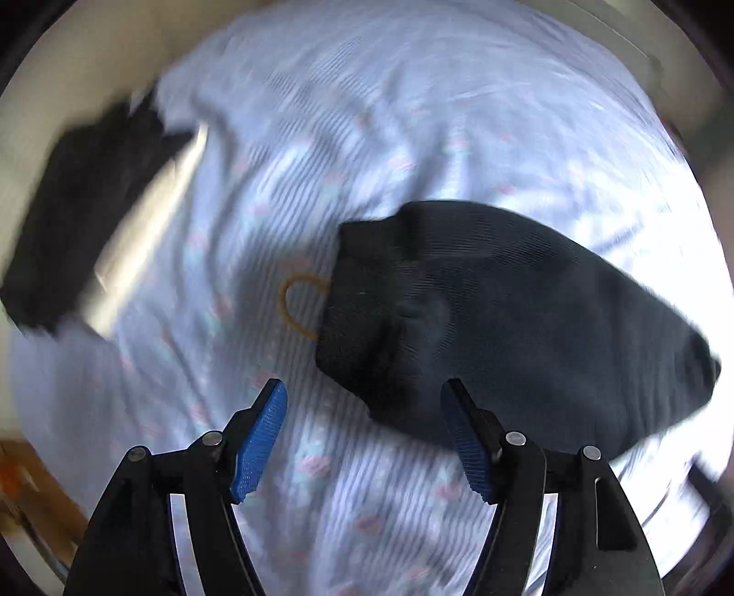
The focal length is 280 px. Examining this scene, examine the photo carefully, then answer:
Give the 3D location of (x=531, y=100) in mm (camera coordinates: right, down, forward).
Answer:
(230, -279, 270)

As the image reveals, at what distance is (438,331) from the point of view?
14.7 centimetres

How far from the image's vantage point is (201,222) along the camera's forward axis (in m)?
0.201

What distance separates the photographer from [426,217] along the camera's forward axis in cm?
15.2

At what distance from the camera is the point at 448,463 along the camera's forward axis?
0.513 ft

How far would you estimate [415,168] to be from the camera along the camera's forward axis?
217 millimetres

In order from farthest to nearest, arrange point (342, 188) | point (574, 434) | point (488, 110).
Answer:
point (488, 110) → point (342, 188) → point (574, 434)

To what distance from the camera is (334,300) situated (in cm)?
14.9

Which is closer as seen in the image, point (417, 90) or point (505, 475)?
point (505, 475)

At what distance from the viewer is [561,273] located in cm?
16.1

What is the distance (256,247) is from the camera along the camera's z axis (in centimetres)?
19.3

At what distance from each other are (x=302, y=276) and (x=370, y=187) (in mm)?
89

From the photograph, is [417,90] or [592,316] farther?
[417,90]

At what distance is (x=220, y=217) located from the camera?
20.1 centimetres

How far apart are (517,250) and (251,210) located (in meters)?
0.194

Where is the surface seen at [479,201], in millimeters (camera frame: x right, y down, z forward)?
(92, -80, 208)

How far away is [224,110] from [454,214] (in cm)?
29.3

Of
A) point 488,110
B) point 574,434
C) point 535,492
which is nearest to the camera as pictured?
point 535,492

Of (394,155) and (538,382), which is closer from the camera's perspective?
(538,382)

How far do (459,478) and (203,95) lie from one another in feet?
1.671

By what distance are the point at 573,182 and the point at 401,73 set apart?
0.790 feet

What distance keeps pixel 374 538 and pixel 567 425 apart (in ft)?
0.506

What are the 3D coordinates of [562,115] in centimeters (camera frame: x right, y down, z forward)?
(28.5, -27.0, 26.9)
